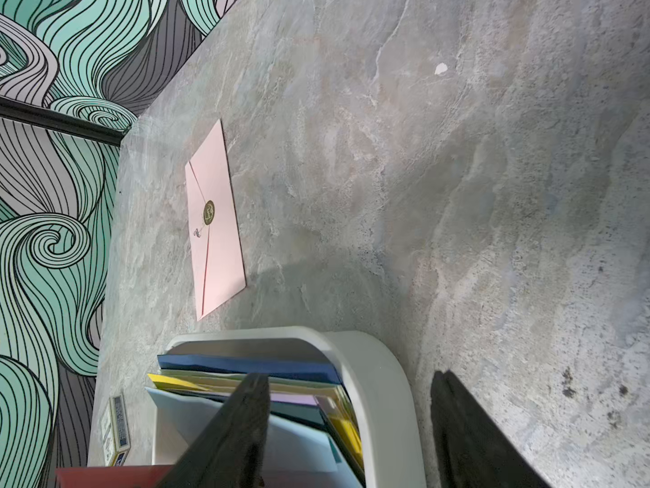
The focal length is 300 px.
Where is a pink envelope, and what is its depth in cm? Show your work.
Position in the image: (216, 252)
Edge pixels: (208, 135), (221, 303)
Size in the image = √((221 − 208)² + (303 − 135)²) = 169 px
True size ≈ 21.5 cm
Depth = focal length × true size ÷ size in the image = 300 × 21.5 ÷ 169 = 38.2 cm
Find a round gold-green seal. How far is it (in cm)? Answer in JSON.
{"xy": [207, 207], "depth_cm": 39.1}
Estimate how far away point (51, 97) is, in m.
0.65
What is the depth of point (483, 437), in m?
0.07
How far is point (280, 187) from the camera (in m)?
0.29
